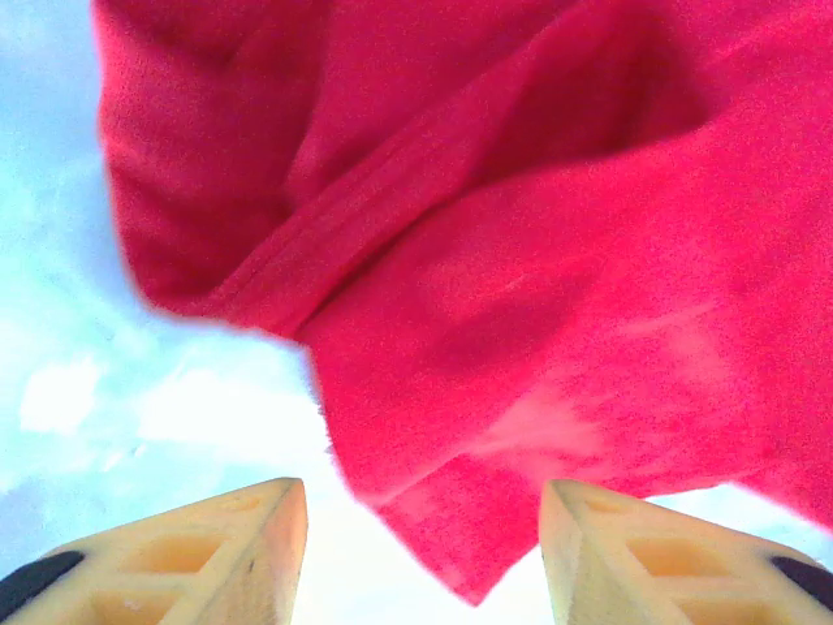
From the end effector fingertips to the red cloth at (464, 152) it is 81 mm.
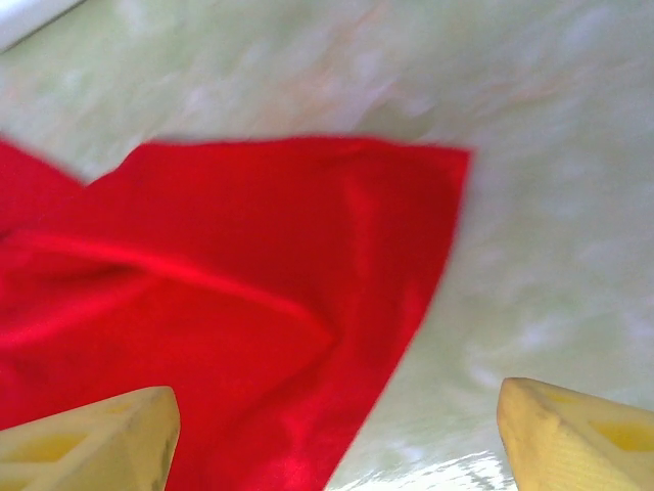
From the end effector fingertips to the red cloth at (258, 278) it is 100 mm.
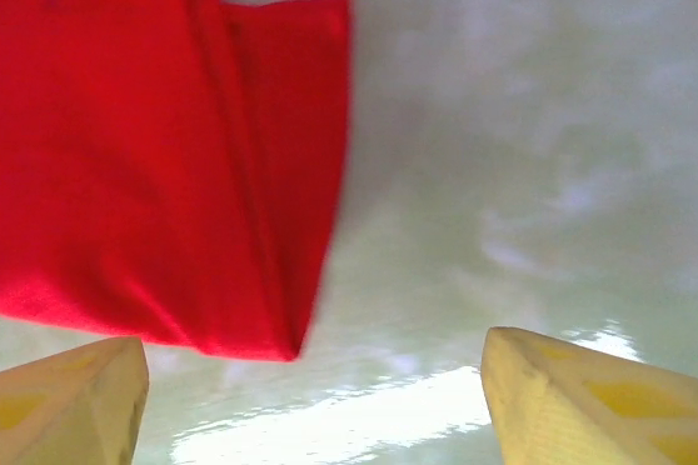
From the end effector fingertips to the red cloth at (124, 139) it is 108 mm.
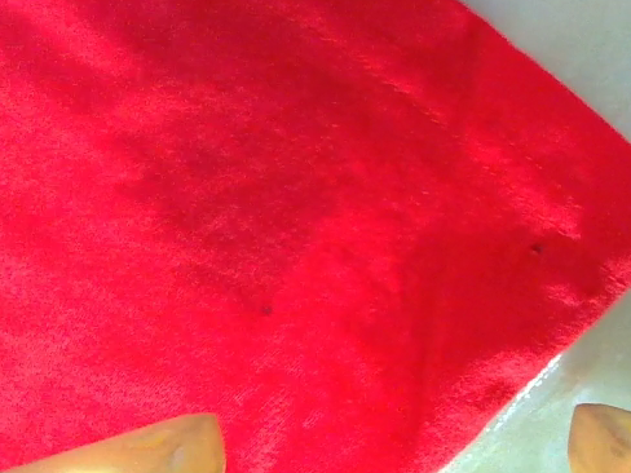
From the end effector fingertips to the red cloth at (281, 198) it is 51 mm.
